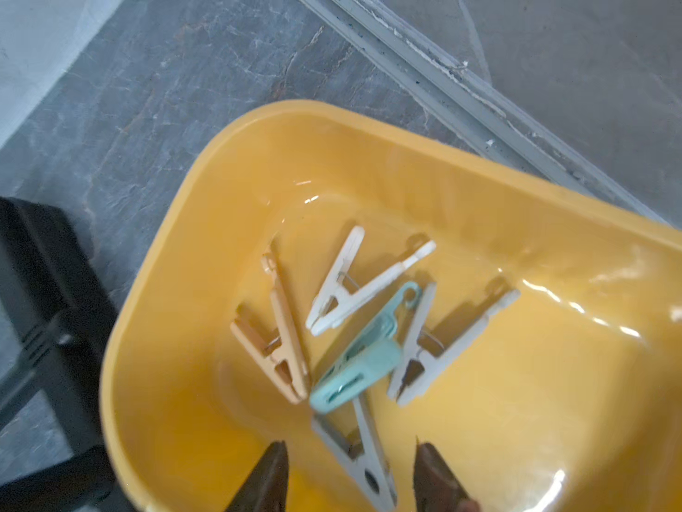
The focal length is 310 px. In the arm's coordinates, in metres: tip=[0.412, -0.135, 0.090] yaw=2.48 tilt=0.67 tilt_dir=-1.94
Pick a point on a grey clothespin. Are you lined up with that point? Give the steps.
Grey clothespin: pixel (364, 463)
Where the gripper would land if lowered vertically: (386, 408)
Gap right in the picture ≈ -0.010 m
Gap up in the picture ≈ -0.024 m
Picture right, in the arm's axes = (cos(yaw), sin(yaw)) = (cos(2.48), sin(2.48)) = (-0.789, 0.614)
Picture up, in the arm's axes = (-sin(yaw), cos(yaw)) = (-0.614, -0.789)
Move = gap right · picture right + gap up · picture up = -0.010 · (-0.789, 0.614) + (-0.024) · (-0.614, -0.789) = (0.023, 0.013) m
New position = tip + move = (0.412, -0.135) + (0.023, 0.013) = (0.435, -0.122) m
Length of the move = √(0.023² + 0.013²) = 0.026 m
Lined up (within 0.02 m)? 0.026 ≥ 0.02, so no
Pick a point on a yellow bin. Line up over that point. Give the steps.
Yellow bin: pixel (552, 385)
Where the gripper would land if lowered vertically: (386, 408)
Gap right in the picture ≈ 0.080 m
Gap up in the picture ≈ 0.013 m
Picture right, in the arm's axes = (cos(yaw), sin(yaw)) = (cos(2.48), sin(2.48)) = (-0.789, 0.614)
Picture up, in the arm's axes = (-sin(yaw), cos(yaw)) = (-0.614, -0.789)
Move = gap right · picture right + gap up · picture up = 0.080 · (-0.789, 0.614) + 0.013 · (-0.614, -0.789) = (-0.071, 0.039) m
New position = tip + move = (0.412, -0.135) + (-0.071, 0.039) = (0.341, -0.096) m
Length of the move = √((-0.071)² + 0.039²) = 0.081 m
Lined up already (within 0.02 m)? 0.081 ≥ 0.02, so no
